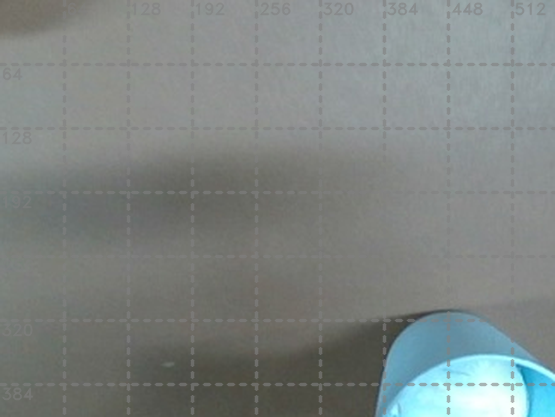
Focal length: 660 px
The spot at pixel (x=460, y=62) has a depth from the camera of 26.5 cm.
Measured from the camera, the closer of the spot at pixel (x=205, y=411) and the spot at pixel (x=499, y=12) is the spot at pixel (x=499, y=12).
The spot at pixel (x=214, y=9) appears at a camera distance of 27.4 cm.
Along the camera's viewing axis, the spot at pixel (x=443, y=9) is 26.3 cm out.
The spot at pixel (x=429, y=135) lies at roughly 27.1 cm from the camera.
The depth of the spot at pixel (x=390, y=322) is 28.5 cm.
